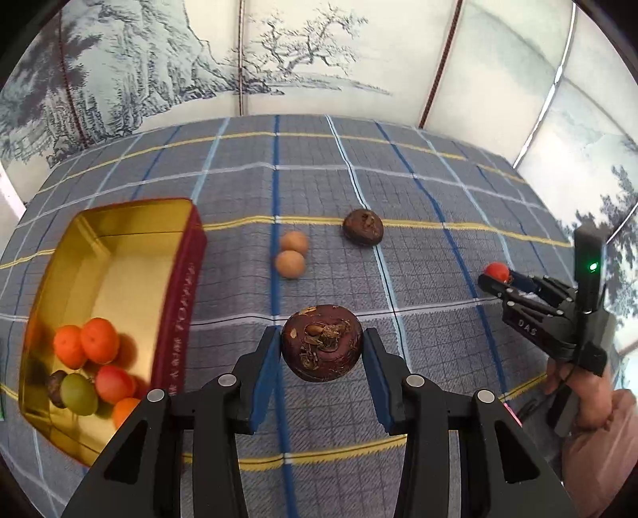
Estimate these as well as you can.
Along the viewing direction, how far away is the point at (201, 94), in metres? 0.435 m
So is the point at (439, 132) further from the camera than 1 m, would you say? no
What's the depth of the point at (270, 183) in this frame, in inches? 11.4 in
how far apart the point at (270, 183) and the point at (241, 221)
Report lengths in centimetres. 7.4 cm
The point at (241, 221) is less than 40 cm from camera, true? yes
